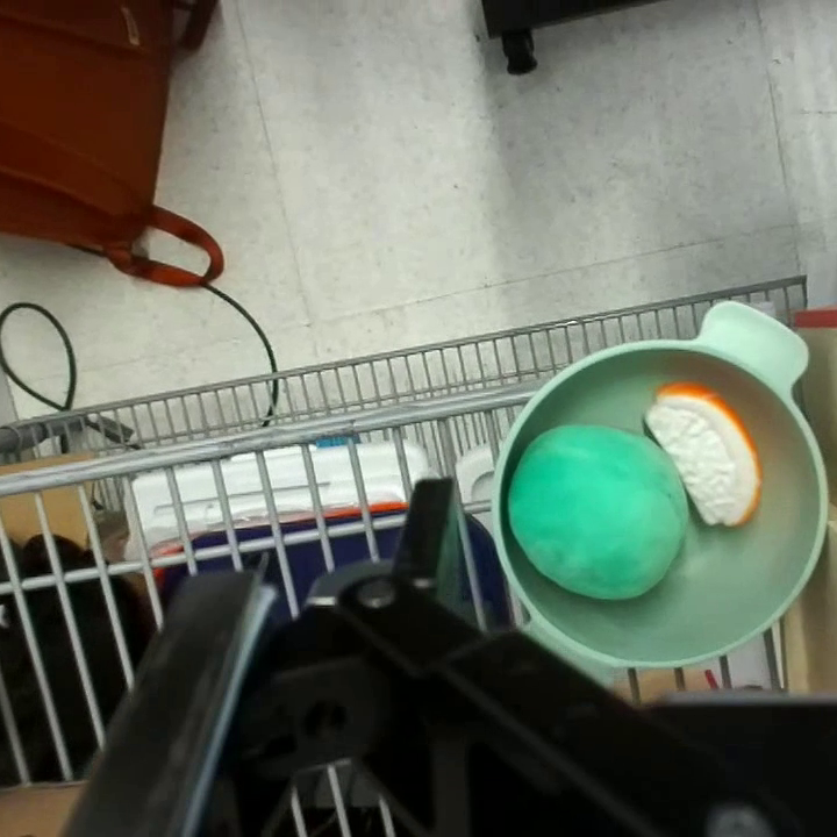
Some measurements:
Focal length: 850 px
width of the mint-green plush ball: 2.5 inches
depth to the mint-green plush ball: 11.3 inches
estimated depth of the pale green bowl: 12.1 inches
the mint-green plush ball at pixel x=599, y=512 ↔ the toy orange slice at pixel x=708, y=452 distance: 2.1 inches
